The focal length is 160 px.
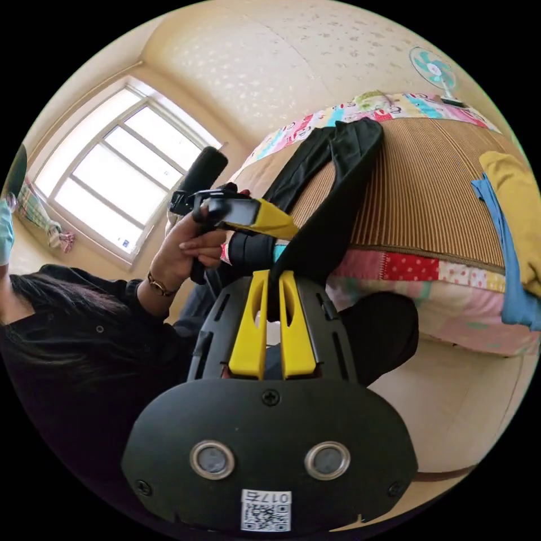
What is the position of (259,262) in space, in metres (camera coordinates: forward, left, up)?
(0.460, 0.020, 0.043)

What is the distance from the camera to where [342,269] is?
11.50 inches

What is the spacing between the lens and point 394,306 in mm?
220

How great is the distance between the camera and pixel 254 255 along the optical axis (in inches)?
18.62

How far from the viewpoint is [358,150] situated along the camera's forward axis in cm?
40.3

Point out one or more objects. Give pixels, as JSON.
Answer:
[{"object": "patchwork quilt", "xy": [451, 275]}, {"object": "black pants", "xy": [333, 185]}, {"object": "brown striped mat", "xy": [429, 185]}]

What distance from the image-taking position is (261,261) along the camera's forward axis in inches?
17.85

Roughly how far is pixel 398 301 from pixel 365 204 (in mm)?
219

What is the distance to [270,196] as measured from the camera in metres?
0.580

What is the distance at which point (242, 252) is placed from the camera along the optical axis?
20.15 inches

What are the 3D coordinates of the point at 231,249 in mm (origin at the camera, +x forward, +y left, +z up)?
(557, 125, 101)

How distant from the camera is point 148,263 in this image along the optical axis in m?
1.489
